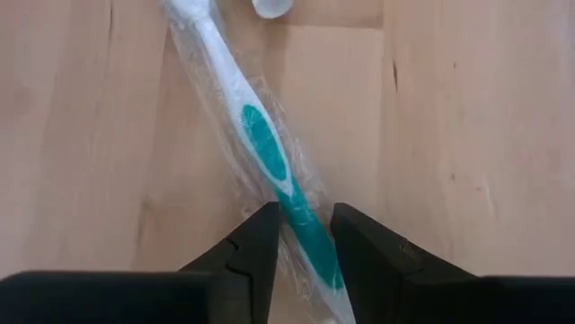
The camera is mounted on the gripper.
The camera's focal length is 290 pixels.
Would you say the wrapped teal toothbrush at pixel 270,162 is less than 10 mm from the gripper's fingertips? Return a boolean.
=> False
